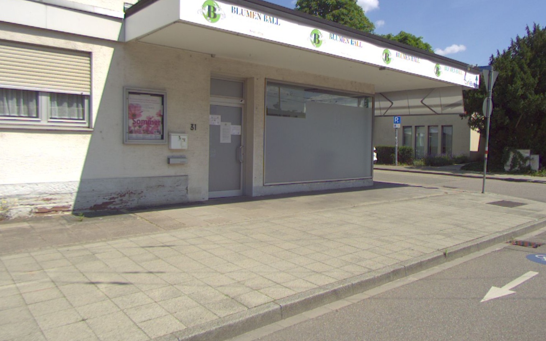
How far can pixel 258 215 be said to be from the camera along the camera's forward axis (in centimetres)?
749

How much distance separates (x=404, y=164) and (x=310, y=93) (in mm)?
11541

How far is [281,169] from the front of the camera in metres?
10.4

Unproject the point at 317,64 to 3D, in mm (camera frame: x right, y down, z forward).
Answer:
(1073, -2467, 9903)

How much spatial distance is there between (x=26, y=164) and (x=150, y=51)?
292cm

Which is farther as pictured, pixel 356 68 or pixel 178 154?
pixel 356 68

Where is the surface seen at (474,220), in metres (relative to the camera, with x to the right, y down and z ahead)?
(3.74, 0.90, 7.71)

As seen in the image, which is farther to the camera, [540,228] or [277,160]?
[277,160]

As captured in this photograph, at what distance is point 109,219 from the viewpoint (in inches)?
265

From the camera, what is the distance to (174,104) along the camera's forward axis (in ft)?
27.5

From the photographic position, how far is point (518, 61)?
1952 cm

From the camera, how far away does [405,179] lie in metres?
16.1

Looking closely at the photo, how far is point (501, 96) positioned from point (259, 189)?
15.5 metres

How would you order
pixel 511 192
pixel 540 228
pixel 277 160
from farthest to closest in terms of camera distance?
pixel 511 192, pixel 277 160, pixel 540 228

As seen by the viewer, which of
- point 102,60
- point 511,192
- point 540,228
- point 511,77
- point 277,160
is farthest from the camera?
point 511,77

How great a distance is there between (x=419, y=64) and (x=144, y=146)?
6.76 m

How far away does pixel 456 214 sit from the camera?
27.2 ft

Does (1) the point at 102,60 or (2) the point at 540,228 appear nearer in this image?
(1) the point at 102,60

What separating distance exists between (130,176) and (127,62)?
6.75 ft

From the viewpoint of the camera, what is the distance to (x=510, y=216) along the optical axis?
8.27 m

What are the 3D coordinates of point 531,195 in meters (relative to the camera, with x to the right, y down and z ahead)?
(7.57, 0.70, 12.12)

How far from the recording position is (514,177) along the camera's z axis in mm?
17865

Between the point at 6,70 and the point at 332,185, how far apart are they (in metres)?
7.96
